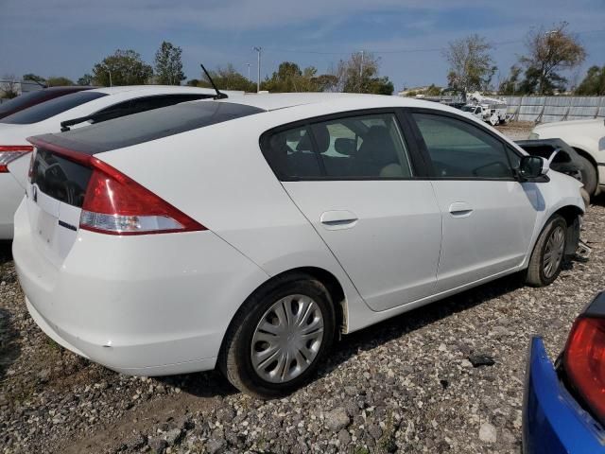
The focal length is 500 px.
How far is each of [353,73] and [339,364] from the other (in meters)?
46.5

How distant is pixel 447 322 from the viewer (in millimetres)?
3570

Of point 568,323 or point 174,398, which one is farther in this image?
point 568,323

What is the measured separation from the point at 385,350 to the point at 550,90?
171 feet

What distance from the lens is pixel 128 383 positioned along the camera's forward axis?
2723mm

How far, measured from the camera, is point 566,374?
1506 mm

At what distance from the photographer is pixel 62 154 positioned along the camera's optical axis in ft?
7.41

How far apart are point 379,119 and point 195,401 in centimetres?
189

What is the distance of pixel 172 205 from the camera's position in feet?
6.76

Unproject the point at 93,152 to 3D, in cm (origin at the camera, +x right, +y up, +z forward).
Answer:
(-89, 32, 213)

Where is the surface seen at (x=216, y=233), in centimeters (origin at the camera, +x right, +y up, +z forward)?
(-37, -3, 214)

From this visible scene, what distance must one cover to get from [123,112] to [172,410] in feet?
11.6

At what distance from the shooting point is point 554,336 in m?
3.40

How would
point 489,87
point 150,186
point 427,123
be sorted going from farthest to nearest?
point 489,87 → point 427,123 → point 150,186

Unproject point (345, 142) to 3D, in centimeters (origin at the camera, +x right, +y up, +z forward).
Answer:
(24, 47, 279)

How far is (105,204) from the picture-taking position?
202 centimetres

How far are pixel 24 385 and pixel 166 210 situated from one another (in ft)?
4.73

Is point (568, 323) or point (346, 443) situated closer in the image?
point (346, 443)

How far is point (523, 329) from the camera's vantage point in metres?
3.50

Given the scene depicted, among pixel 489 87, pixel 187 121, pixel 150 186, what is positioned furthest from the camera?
pixel 489 87

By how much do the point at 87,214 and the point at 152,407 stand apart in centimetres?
110

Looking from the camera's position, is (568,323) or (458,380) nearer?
(458,380)

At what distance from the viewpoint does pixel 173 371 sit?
7.30ft
